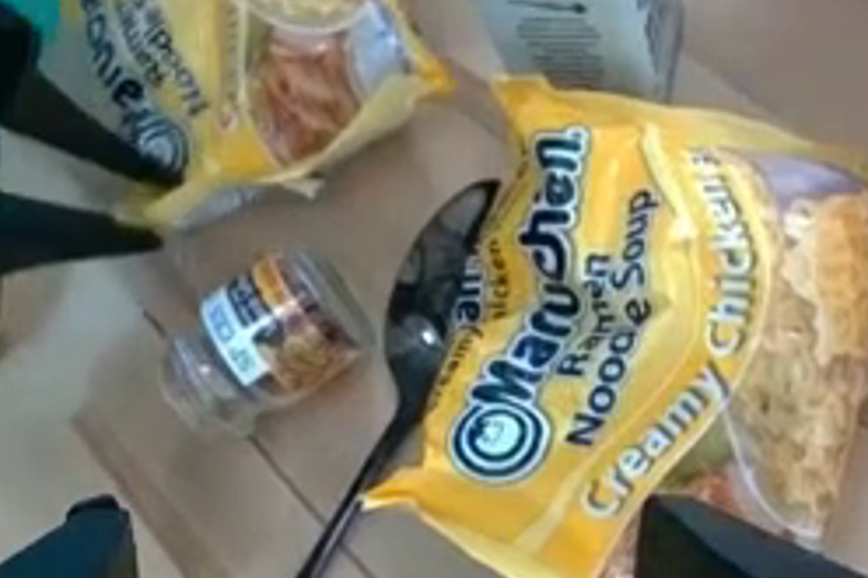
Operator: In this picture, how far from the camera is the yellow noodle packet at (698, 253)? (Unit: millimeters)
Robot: Looks like 259 mm.
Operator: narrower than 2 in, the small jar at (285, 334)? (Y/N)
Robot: Y
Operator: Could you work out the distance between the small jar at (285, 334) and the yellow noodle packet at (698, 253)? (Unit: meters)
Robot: Somewhere around 0.115 m.
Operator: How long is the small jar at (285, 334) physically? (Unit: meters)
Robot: 0.061 m end to end.
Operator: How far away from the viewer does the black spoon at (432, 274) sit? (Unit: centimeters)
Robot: 32.2 cm or so.
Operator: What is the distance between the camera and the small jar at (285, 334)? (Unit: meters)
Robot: 0.322 m or so.
